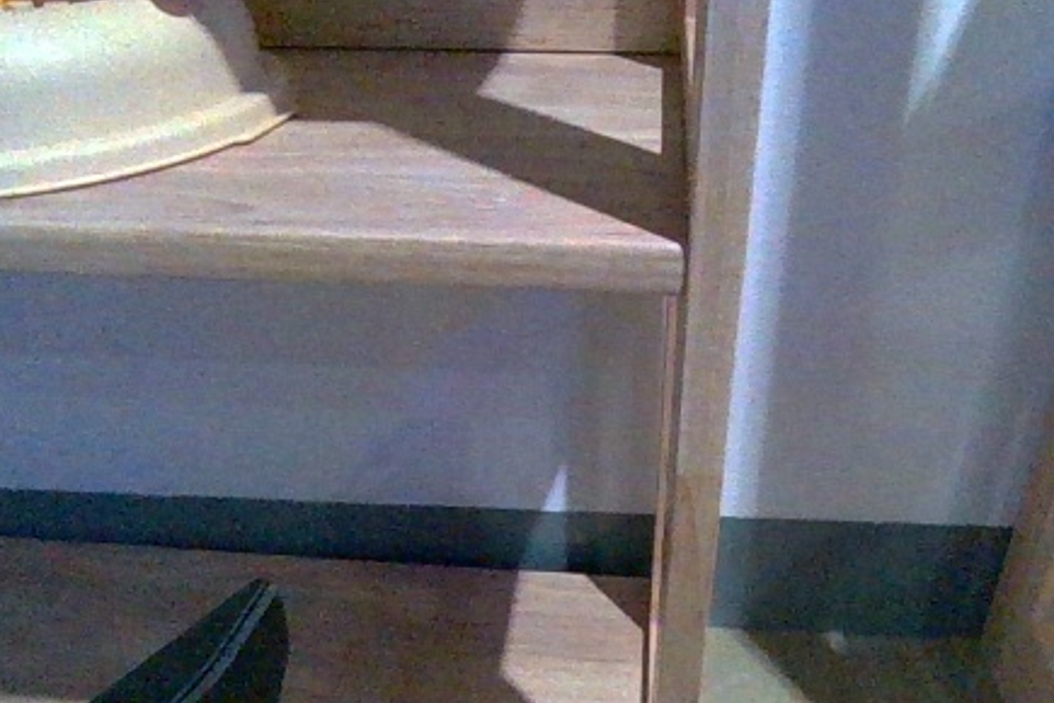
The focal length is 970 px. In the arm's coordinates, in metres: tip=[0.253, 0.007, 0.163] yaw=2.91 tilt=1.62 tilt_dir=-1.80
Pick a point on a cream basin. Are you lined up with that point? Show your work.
Cream basin: at (27, 78)
Going straight down, the gripper lands: below the image
Gap right in the image ≈ -0.199 m
Gap up in the image ≈ 0.265 m
Image right, in the arm's axes = (cos(yaw), sin(yaw)) = (cos(2.91), sin(2.91)) = (-0.973, 0.230)
Image up, in the arm's axes = (-sin(yaw), cos(yaw)) = (-0.230, -0.973)
Move = gap right × image right + gap up × image up = -0.199 × (-0.973, 0.230) + 0.265 × (-0.230, -0.973) = (0.133, -0.304) m
New position = tip + move = (0.253, 0.007) + (0.133, -0.304) = (0.386, -0.297) m
Length of the move = √(0.133² + (-0.304)²) = 0.332 m
Lined up (within 0.02 m)? 0.332 ≥ 0.02, so no
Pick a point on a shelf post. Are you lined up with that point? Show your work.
Shelf post: at (691, 435)
Going straight down, the gripper lands: below the image
Gap right in the image ≈ 0.031 m
Gap up in the image ≈ 0.215 m
Image right, in the arm's axes = (cos(yaw), sin(yaw)) = (cos(2.91), sin(2.91)) = (-0.973, 0.230)
Image up, in the arm's axes = (-sin(yaw), cos(yaw)) = (-0.230, -0.973)
Move = gap right × image right + gap up × image up = 0.031 × (-0.973, 0.230) + 0.215 × (-0.230, -0.973) = (-0.080, -0.202) m
New position = tip + move = (0.253, 0.007) + (-0.080, -0.202) = (0.173, -0.195) m
Length of the move = √((-0.080)² + (-0.202)²) = 0.217 m
Lined up (within 0.02 m)? 0.217 ≥ 0.02, so no
